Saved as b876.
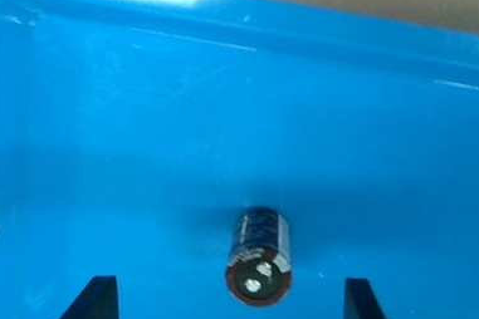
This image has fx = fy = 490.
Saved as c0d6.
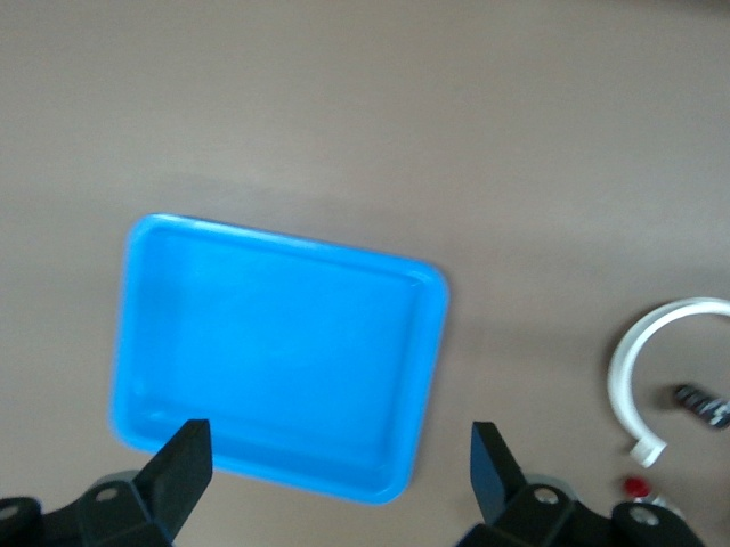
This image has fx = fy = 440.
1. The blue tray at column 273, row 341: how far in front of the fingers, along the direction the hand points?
12.5 in
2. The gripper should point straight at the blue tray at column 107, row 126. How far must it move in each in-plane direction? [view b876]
2.7 in to the left and 2.2 in up
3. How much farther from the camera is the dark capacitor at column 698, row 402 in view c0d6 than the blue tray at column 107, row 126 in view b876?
6.8 in
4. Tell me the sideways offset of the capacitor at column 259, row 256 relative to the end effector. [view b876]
0.4 in to the right
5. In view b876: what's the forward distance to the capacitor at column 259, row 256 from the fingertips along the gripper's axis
1.9 in
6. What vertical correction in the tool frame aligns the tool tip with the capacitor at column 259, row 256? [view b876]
0.1 in up
